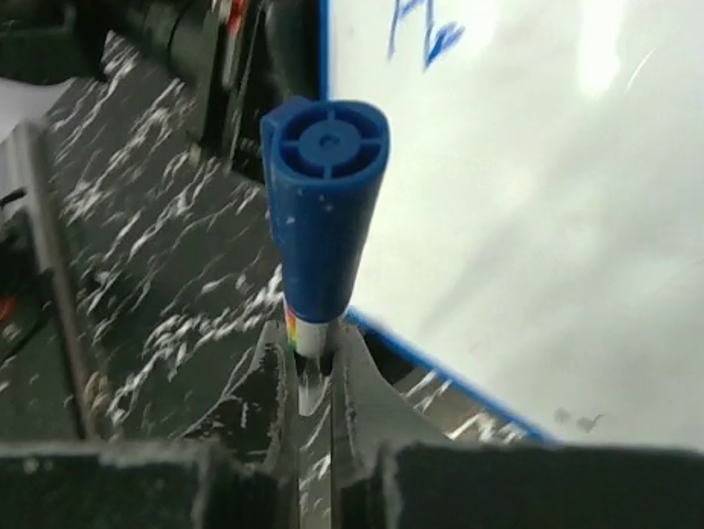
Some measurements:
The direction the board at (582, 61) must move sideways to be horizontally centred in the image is left.
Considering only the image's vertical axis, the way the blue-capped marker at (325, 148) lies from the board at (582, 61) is down.
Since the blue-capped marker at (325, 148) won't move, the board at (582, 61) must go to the left in the image to meet it.
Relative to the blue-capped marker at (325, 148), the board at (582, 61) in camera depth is farther.
